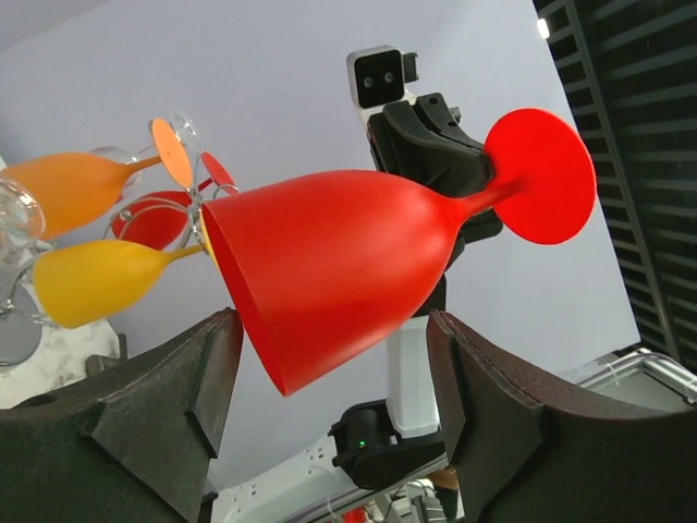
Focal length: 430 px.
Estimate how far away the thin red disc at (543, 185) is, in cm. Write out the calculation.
Real size ~ 7.2 cm
Edge pixels: (531, 108), (552, 243)
Size in the image = sqrt((552 - 531)**2 + (243 - 108)**2) = 137 px
Distance from the camera = focal length * real size / size in the image = 430 * 7.2 / 137 = 22.6 cm
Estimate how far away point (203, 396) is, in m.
0.112
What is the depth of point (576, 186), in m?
0.212
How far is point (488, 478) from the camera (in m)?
0.087
